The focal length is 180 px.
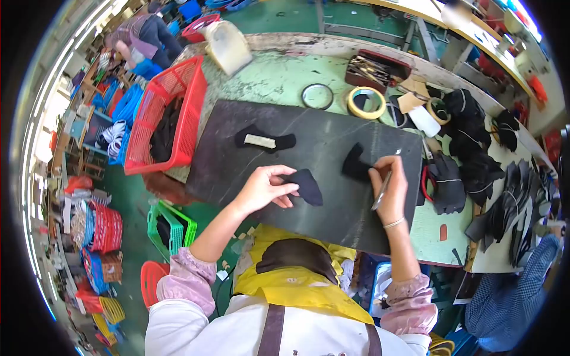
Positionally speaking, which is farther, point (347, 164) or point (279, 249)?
point (279, 249)

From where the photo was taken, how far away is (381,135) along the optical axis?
0.397 m

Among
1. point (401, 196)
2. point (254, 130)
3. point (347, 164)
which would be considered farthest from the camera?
point (254, 130)

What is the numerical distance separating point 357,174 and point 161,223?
1.398 meters

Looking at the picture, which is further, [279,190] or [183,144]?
[183,144]

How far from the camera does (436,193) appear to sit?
0.349 metres

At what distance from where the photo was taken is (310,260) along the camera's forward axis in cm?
43.7

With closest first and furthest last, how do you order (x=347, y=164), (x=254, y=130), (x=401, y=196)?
(x=401, y=196) → (x=347, y=164) → (x=254, y=130)

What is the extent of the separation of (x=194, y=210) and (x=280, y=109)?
3.865 feet

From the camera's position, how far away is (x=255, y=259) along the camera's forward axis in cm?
44.9

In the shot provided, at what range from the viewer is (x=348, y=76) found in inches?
17.61

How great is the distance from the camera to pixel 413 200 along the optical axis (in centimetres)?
35.7

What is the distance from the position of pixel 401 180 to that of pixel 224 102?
507 mm

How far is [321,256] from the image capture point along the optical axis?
1.522ft

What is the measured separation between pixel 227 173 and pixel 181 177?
0.627 feet

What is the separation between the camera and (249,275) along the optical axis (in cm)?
40.8

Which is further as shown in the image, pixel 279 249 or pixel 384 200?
pixel 279 249

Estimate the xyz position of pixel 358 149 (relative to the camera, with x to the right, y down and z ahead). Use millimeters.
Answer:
(144, -52, 394)

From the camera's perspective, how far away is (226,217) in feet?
0.963

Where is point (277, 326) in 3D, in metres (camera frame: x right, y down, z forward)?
(-0.022, 0.194, 0.168)

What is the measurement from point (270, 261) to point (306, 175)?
0.823 feet

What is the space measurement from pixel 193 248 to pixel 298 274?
0.240 metres

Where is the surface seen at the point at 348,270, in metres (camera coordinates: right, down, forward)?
(0.170, 0.310, 0.502)
